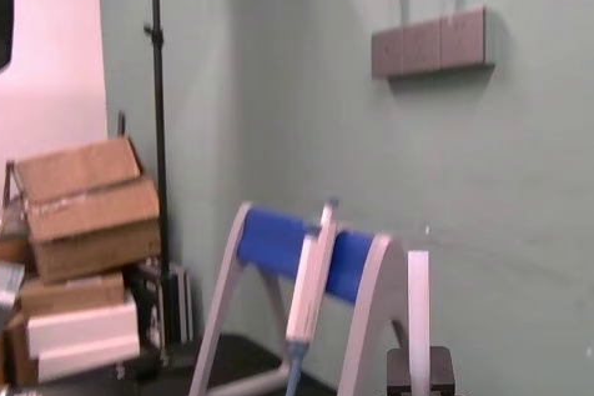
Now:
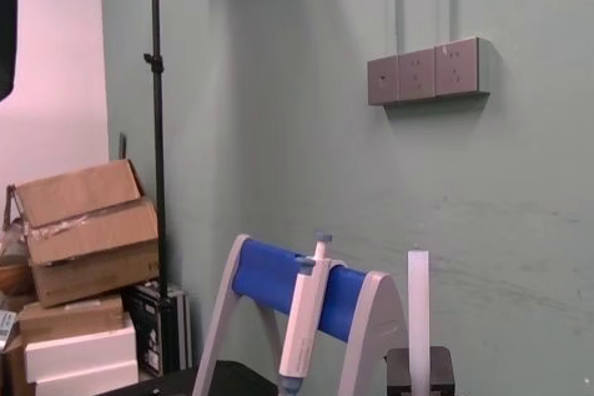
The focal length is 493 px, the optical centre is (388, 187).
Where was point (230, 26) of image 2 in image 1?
[230, 0]
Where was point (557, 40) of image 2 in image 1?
[565, 9]
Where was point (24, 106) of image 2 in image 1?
[22, 84]
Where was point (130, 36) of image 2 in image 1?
[128, 13]
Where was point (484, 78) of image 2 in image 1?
[490, 49]
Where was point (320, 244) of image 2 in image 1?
[326, 209]
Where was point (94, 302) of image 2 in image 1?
[95, 279]
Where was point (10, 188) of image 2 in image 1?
[9, 164]
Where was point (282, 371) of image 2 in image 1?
[289, 335]
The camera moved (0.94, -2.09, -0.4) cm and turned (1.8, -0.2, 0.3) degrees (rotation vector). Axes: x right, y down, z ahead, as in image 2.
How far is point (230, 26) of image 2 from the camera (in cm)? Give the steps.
In image 1: (230, 0)
Lens distortion: small
Corrected for the turn = (230, 0) rotated by (-1.8, 0.2, -0.3) degrees = (233, 19)
Disparity in y = 19 − 26 = -7 px, too small to triangulate
Estimated depth ≈ 142.5 cm
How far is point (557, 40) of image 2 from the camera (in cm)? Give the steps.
In image 1: (565, 9)
Lens distortion: small
Corrected for the turn = (565, 9) rotated by (-1.8, 0.2, -0.3) degrees = (564, 25)
Disparity in y = 25 − 40 = -15 px
Pixels from centre = 25 − 187 = -162 px
Depth = (focal length × move down − pixels from centre × move ahead) ÷ disparity = (493 × (-2.09) − (-162) × (-0.4)) ÷ (-15) = (-1030.37 − 64.8) ÷ (-15) = -1095.17 ÷ (-15) = 73.0 cm
